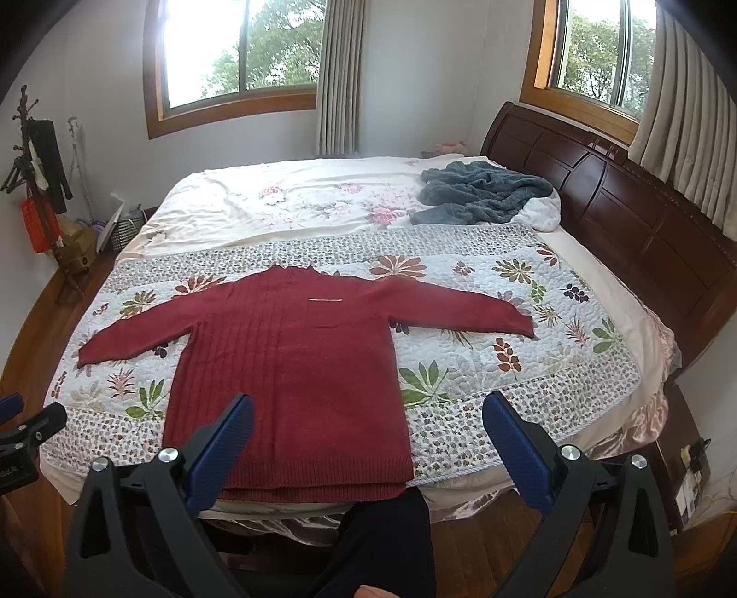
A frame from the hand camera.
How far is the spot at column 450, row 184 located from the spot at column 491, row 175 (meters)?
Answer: 0.203 m
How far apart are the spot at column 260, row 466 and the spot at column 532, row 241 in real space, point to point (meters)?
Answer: 1.061 m
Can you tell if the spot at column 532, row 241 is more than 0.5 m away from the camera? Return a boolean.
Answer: True
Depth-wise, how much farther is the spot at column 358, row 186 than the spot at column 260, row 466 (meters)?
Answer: 0.865 m
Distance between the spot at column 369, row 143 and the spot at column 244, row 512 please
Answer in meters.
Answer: 2.200 m
